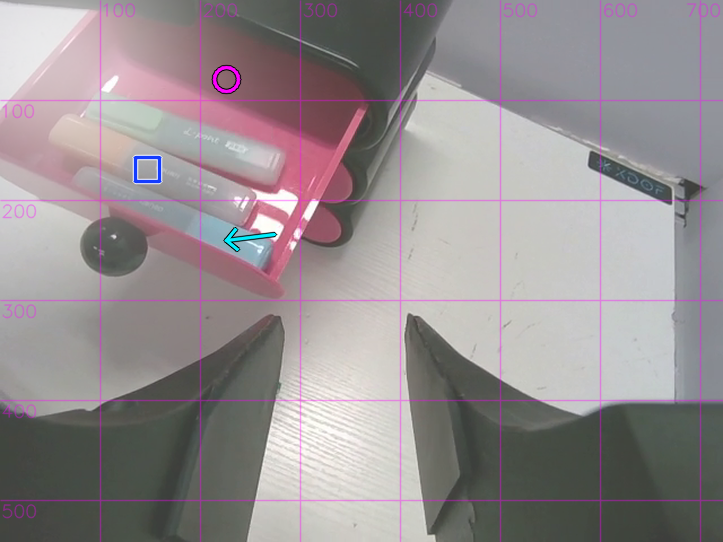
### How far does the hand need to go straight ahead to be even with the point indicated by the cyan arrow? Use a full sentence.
Measured along the approach axis, the fingertips are short of the point indicated by the cyan arrow by 82 millimeters.

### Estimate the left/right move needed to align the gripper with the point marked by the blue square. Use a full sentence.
Centering the tool tip on the point marked by the blue square calls for a sideways translation of 115 millimeters to the left.

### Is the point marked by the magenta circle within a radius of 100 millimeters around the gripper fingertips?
no

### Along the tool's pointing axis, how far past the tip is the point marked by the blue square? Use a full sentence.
Counting only the direction the gripper points, the point marked by the blue square is ahead of the jaw tips by 120 millimeters.

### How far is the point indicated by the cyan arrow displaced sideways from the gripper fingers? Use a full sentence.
The left-right offset of the point indicated by the cyan arrow with respect to the end effector is 66 millimeters to the left.

